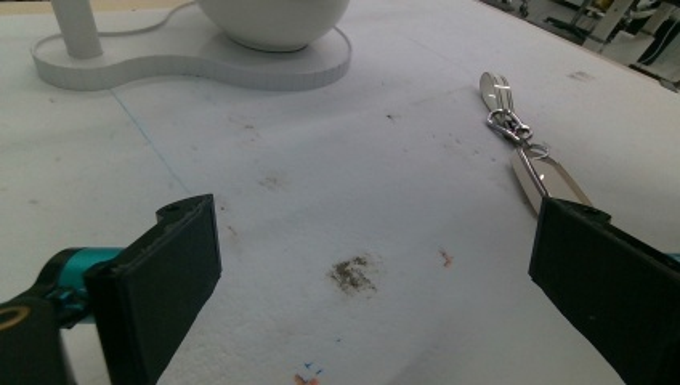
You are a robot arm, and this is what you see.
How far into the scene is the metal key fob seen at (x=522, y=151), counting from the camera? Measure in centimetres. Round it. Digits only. 26
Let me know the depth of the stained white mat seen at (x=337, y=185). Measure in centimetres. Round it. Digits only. 22
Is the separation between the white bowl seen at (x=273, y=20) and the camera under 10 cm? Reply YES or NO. NO.
